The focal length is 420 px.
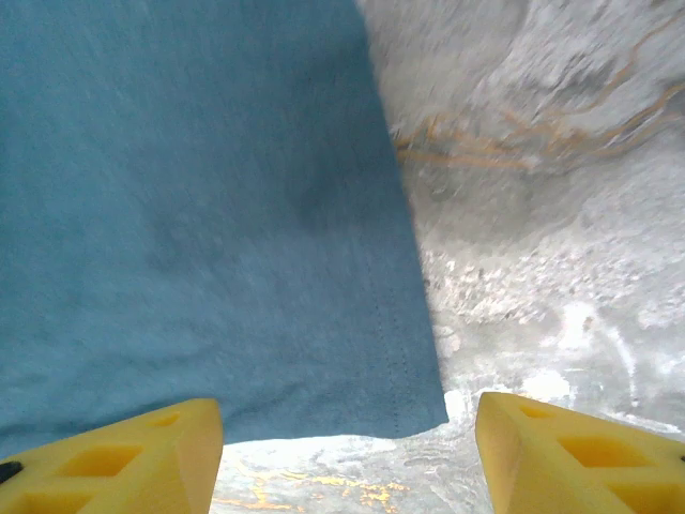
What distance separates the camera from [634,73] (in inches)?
4.98

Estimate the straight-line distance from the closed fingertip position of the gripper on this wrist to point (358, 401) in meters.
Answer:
0.069

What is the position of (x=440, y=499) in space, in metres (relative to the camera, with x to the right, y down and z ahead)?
(0.038, 0.095, 0.163)

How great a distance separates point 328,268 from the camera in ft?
0.498

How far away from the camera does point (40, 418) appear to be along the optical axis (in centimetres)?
18.2

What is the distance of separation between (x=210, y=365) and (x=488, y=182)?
12.5 centimetres

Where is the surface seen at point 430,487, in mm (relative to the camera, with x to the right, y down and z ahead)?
(34, 90, 163)

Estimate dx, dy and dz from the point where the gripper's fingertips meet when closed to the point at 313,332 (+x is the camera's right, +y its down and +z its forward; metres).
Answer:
(-0.013, -0.007, 0.064)

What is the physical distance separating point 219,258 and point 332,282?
0.142 feet

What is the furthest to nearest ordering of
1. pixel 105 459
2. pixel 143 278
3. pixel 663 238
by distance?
pixel 143 278
pixel 663 238
pixel 105 459

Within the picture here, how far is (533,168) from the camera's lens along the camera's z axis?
0.446ft

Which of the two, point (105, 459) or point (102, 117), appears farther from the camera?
point (102, 117)

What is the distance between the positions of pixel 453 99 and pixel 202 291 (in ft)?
0.372

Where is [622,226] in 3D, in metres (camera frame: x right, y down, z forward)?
(0.091, -0.010, 0.135)

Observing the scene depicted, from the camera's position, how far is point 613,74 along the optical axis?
0.127 metres

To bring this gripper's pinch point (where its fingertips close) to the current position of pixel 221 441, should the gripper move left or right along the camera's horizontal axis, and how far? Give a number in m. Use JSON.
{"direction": "left", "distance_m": 0.029}

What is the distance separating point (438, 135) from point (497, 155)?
20mm

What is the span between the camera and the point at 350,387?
0.522 ft

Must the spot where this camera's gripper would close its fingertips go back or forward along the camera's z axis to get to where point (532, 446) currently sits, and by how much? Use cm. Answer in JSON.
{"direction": "back", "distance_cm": 2.5}

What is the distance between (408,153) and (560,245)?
0.195 ft

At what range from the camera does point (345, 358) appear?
15.7cm

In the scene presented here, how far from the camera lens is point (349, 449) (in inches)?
6.47

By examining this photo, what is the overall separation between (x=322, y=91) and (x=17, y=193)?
0.128 m

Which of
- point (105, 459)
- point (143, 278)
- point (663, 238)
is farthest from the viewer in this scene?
point (143, 278)

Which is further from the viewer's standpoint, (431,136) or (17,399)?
(17,399)

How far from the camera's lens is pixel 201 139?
14.9cm

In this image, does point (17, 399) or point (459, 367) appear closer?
point (459, 367)
